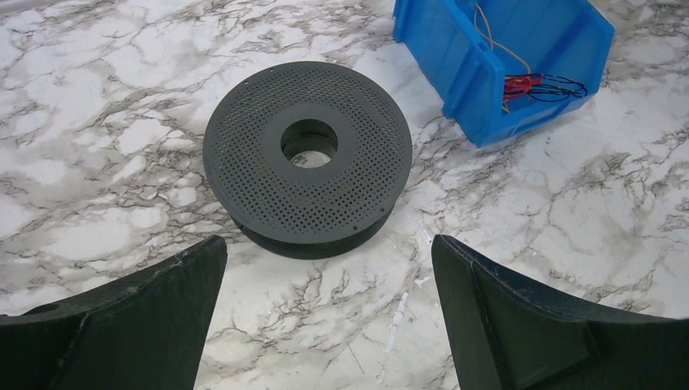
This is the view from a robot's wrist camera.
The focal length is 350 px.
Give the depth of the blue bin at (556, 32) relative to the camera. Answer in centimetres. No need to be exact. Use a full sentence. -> The blue bin at (556, 32) has a depth from the camera of 41 centimetres.
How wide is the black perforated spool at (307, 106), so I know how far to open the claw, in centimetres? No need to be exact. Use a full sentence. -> The span of the black perforated spool at (307, 106) from edge to edge is 19 centimetres.
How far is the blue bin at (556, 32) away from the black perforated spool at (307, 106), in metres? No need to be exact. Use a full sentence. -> Between the blue bin at (556, 32) and the black perforated spool at (307, 106), the distance is 0.31 metres.
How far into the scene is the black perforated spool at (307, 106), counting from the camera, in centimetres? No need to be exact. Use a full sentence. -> The black perforated spool at (307, 106) appears at a camera distance of 35 centimetres.
